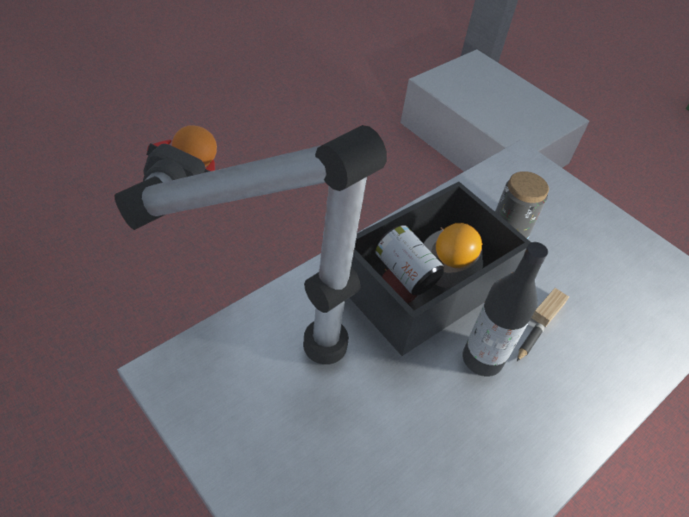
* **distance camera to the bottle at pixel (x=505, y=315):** 94.2 cm
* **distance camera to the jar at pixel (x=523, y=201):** 119.8 cm
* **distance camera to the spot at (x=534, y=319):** 116.5 cm
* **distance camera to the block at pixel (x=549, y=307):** 116.0 cm
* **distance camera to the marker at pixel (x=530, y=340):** 111.4 cm
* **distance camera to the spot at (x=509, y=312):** 93.5 cm
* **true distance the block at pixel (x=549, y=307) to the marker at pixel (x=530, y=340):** 9.0 cm
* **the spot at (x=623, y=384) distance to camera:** 109.2 cm
